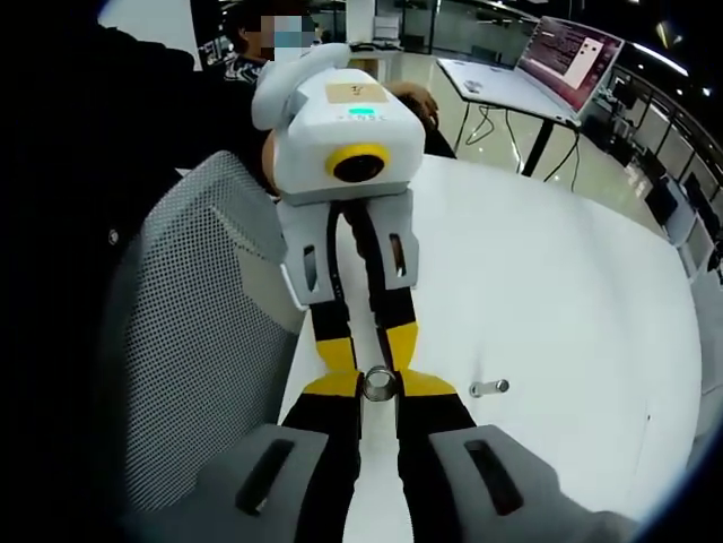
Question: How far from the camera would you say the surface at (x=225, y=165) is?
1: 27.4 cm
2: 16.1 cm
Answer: 2: 16.1 cm

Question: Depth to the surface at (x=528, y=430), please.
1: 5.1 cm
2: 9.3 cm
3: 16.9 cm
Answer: 3: 16.9 cm

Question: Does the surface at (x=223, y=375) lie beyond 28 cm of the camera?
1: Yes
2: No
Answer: 2: No

